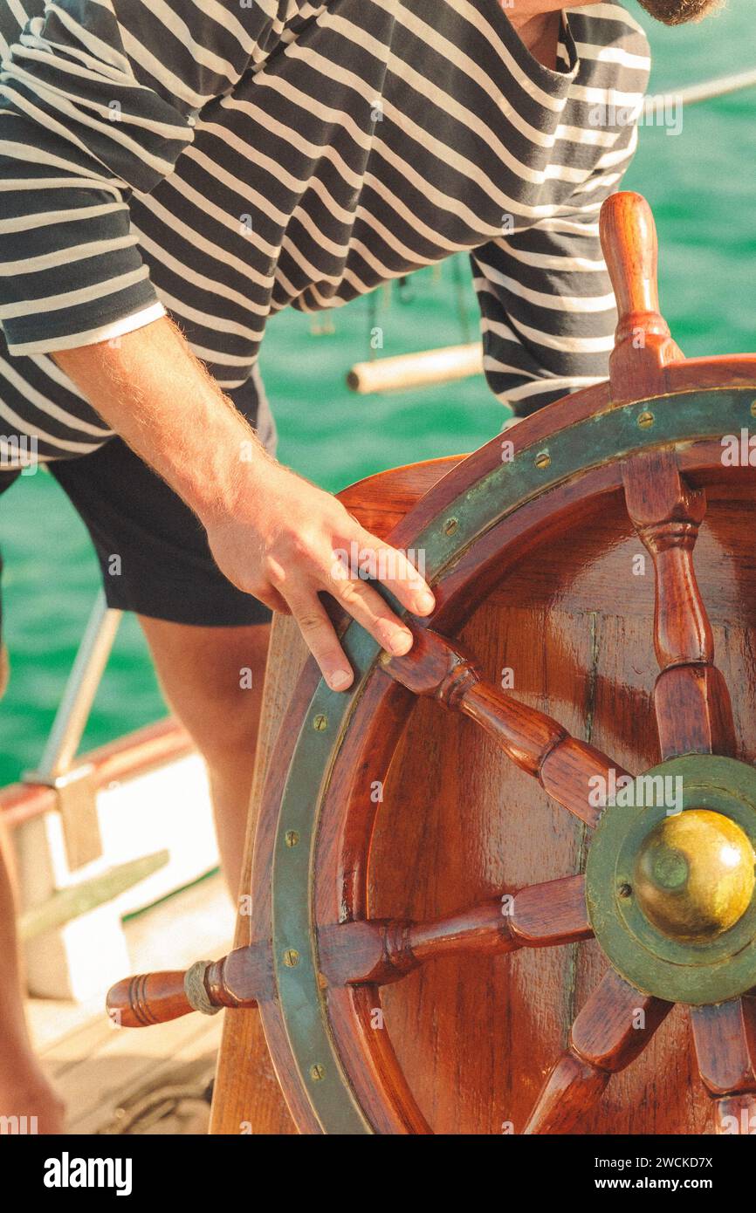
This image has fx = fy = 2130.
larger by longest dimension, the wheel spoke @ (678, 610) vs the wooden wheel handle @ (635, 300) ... wheel spoke
